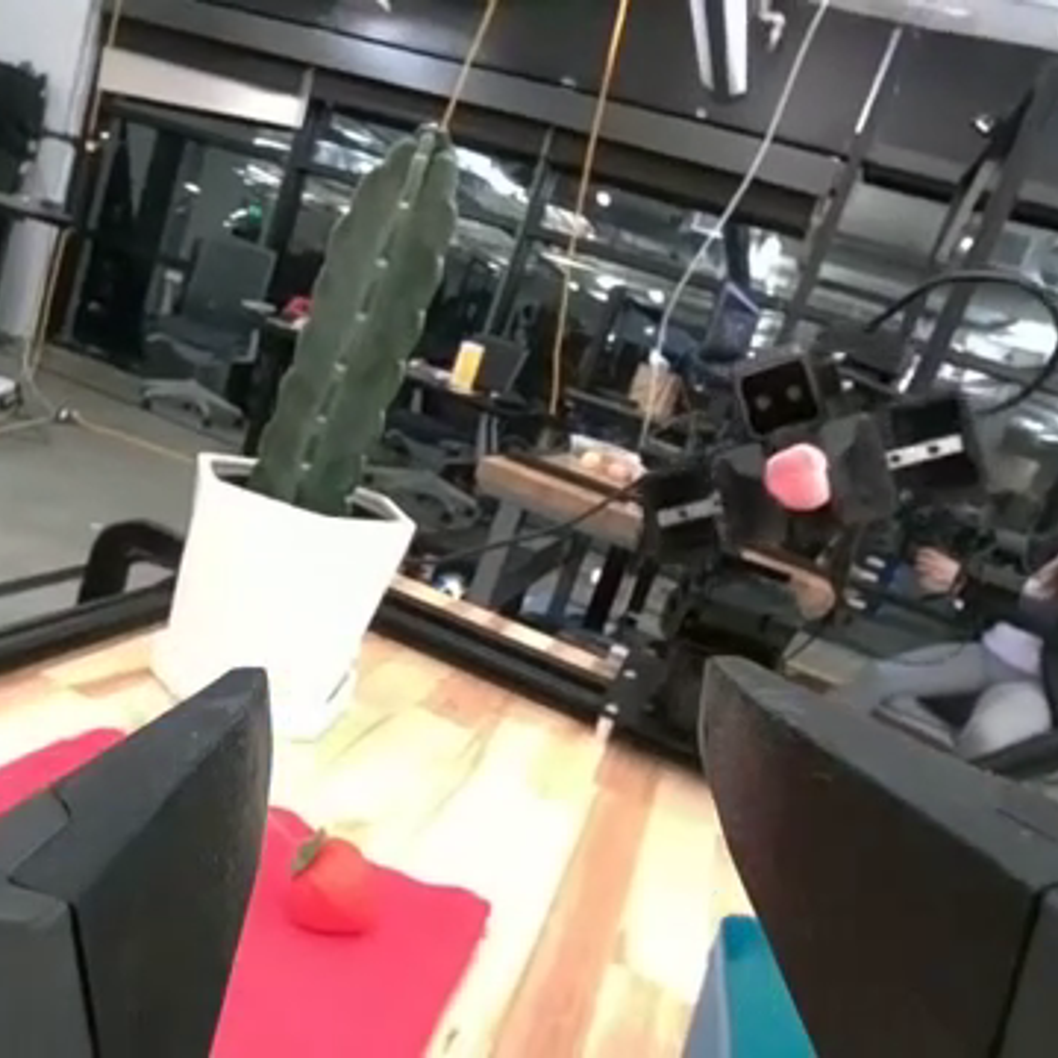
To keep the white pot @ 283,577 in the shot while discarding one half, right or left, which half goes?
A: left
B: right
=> B
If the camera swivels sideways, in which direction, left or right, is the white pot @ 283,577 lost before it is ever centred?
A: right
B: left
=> A
